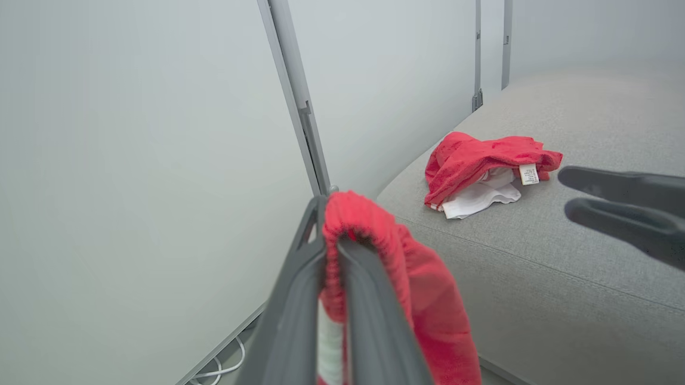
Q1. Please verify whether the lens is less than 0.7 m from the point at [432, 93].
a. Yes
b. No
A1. b.

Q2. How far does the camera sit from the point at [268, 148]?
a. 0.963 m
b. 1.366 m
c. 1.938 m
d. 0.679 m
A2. d.

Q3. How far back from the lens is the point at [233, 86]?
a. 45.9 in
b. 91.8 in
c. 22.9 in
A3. c.

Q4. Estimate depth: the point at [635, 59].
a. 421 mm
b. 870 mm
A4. b.

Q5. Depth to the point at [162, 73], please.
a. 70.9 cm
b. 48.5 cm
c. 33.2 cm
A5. b.

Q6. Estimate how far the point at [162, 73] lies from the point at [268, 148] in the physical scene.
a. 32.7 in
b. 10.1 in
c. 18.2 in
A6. b.

